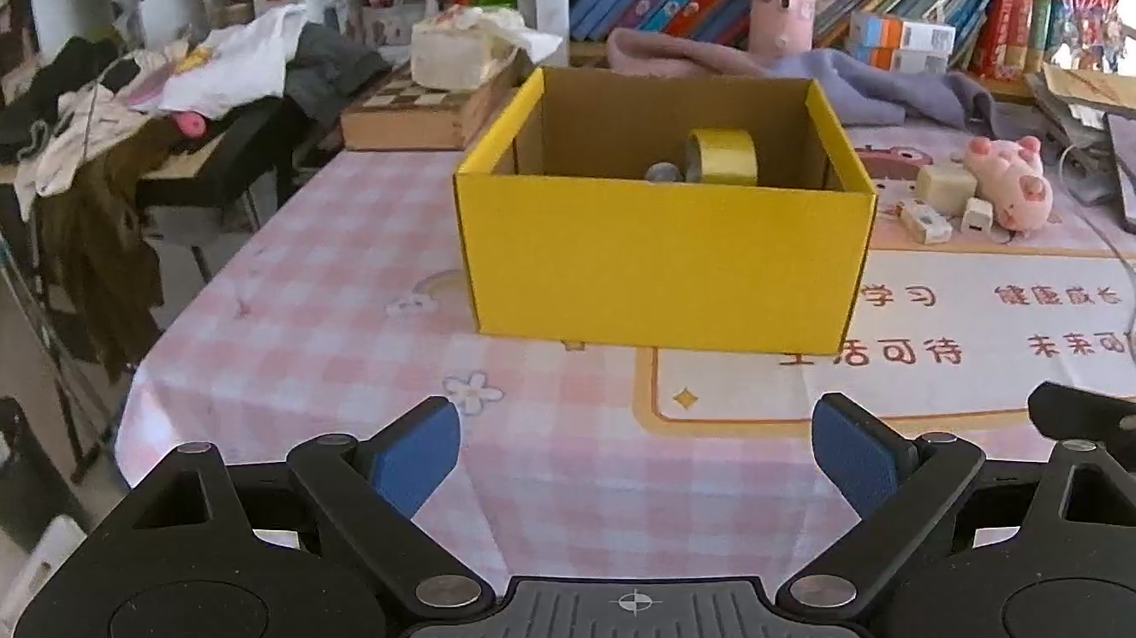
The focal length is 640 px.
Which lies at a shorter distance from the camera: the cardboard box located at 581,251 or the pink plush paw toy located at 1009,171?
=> cardboard box
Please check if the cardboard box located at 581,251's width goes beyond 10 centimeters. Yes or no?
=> Yes
